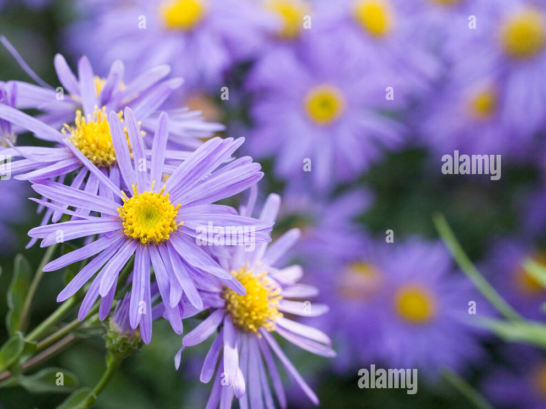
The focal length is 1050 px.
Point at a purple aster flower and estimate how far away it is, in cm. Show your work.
Pixel: (151, 223)
Edges: (56, 298), (249, 159)
Span in the image = sqrt((249 - 56)^2 + (298 - 159)^2) = 238 px
Actual span: about 4.3 cm
Distance = focal length * actual span / span in the image = 1050 * 4.3 / 238 = 19.0 cm
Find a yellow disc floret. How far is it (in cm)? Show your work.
Pixel: (253, 301)
Edges: (246, 265), (257, 331)
Span in the image = sqrt((257 - 246)^2 + (331 - 265)^2) = 67 px
Actual span: about 1.3 cm
Distance = focal length * actual span / span in the image = 1050 * 1.3 / 67 = 20.4 cm
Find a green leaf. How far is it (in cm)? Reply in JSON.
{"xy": [528, 332], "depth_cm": 25.2}
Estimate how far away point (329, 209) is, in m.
0.37
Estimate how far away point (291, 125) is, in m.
0.35
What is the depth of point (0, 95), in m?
0.20
